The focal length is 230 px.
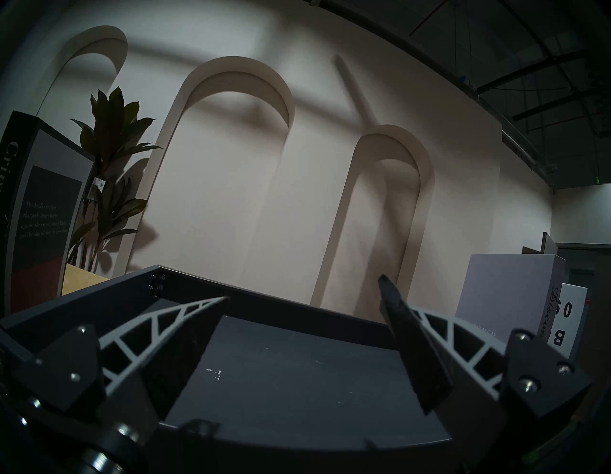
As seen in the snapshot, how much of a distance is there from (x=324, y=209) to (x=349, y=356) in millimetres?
1313

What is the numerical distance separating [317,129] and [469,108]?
1709mm

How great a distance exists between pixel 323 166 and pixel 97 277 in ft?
4.720

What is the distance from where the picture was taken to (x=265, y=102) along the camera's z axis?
1.723 m

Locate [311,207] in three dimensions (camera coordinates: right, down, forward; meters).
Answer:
(0.060, -0.218, 1.618)

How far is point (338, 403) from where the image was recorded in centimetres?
24.7

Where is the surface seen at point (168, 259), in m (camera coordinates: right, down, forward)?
(-0.935, 0.146, 1.564)

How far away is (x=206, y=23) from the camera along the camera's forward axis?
1414 millimetres

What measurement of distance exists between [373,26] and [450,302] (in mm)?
2550

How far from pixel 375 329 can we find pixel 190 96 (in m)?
1.939

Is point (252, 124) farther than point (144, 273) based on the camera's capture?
Yes

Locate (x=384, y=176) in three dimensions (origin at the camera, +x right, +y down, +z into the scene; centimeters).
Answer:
(71.5, -53.6, 198.7)

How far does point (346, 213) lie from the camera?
1.898m

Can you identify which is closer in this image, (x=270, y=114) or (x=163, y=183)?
(x=163, y=183)

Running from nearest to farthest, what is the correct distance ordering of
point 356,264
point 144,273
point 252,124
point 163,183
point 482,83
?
point 144,273 < point 163,183 < point 252,124 < point 356,264 < point 482,83

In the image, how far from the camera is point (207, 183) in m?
1.626

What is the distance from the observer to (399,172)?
6.642 ft

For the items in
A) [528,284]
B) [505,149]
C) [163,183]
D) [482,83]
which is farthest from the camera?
[482,83]

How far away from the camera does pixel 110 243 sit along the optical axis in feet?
4.262

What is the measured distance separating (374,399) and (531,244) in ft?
12.256

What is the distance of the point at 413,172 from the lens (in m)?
2.064

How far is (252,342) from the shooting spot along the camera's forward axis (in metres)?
0.353
